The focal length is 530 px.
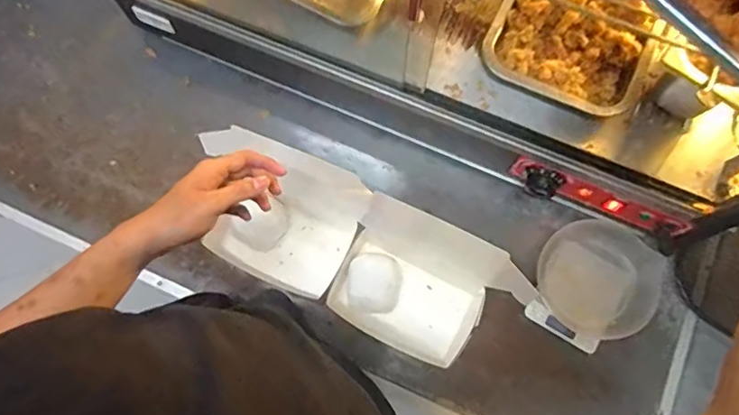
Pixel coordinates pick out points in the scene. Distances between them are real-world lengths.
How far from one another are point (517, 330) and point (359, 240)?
0.252 metres

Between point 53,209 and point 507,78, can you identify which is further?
point 53,209

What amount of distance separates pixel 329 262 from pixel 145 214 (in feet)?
1.050

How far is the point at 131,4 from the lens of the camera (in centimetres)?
76.3

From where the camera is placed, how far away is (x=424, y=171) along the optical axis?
798 mm

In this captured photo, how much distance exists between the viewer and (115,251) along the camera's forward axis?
18.52 inches

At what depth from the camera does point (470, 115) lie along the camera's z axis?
0.680 metres

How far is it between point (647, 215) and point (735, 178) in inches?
4.21

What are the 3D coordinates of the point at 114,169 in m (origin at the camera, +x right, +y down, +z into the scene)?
(-0.384, -0.058, 0.788)

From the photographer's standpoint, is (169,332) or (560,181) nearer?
(169,332)

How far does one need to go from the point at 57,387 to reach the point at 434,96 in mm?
530

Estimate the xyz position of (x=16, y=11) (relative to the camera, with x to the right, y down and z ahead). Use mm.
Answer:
(-587, -326, 871)

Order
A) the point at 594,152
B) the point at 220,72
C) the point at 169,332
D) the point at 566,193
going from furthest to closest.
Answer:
the point at 220,72 → the point at 566,193 → the point at 594,152 → the point at 169,332

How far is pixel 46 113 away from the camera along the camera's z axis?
0.832 metres

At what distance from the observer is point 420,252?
75.0 cm

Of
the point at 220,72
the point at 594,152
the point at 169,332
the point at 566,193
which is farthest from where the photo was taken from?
the point at 220,72

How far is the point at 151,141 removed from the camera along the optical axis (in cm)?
79.5

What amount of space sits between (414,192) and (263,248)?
24.1 cm

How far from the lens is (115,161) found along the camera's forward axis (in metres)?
0.795

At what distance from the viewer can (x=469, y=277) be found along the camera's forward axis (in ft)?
2.457

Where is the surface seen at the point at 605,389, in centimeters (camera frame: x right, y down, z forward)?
(31.3, 24.1, 69.9)

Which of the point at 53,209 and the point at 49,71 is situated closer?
the point at 53,209

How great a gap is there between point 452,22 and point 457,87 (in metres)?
0.093
